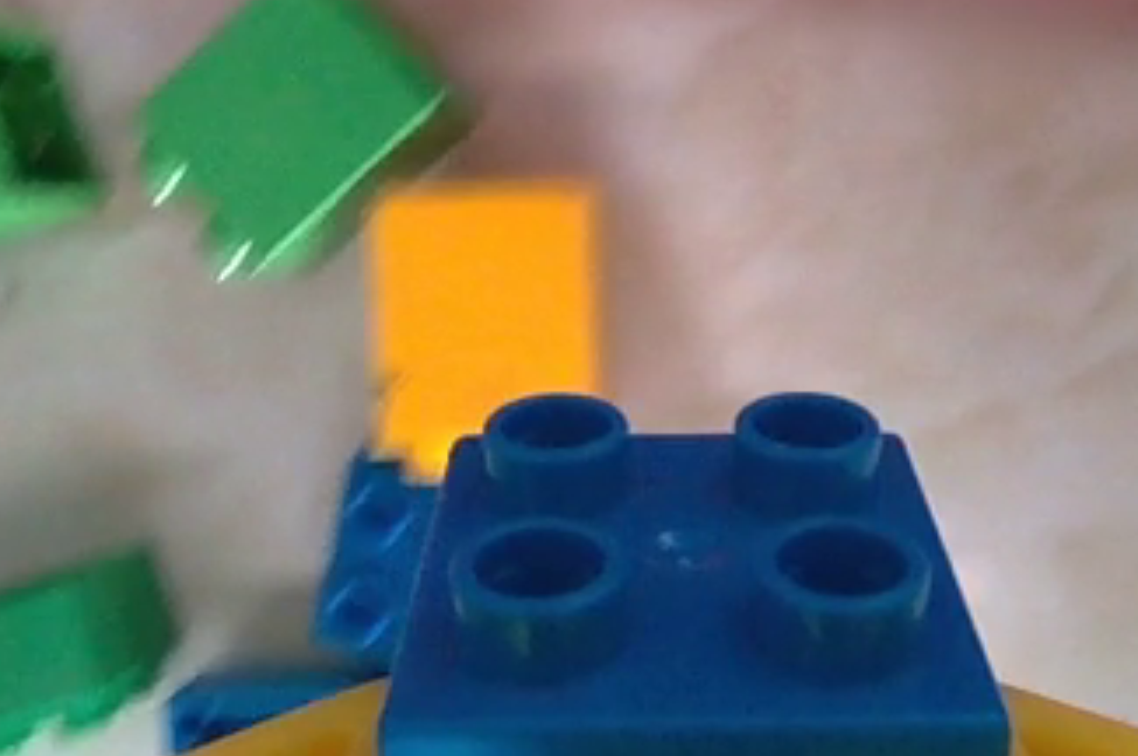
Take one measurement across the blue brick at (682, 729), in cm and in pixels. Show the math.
Actual span ≈ 3.0 cm
Opposite edges: (383, 729), (1006, 729)
Span in pixels = 1006 − 383 = 623 px
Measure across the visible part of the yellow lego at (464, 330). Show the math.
Actual span ≈ 3.3 cm
Opposite edges: (376, 330), (597, 330)
Span in pixels = 597 − 376 = 221 px
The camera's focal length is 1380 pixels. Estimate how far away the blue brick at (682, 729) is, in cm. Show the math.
Depth = focal length × actual span / span in pixels = 1380 × 3.0 / 623 = 6.6 cm
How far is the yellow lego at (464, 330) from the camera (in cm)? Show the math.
Depth = focal length × actual span / span in pixels = 1380 × 3.3 / 221 = 20.6 cm
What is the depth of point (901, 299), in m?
0.231
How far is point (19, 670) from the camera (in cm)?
21.3
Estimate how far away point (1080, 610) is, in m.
0.229
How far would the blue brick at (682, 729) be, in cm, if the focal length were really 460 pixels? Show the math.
Depth = focal length × actual span / span in pixels = 460 × 3.0 / 623 = 2.2 cm
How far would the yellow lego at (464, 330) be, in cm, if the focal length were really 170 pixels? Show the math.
Depth = focal length × actual span / span in pixels = 170 × 3.3 / 221 = 2.5 cm
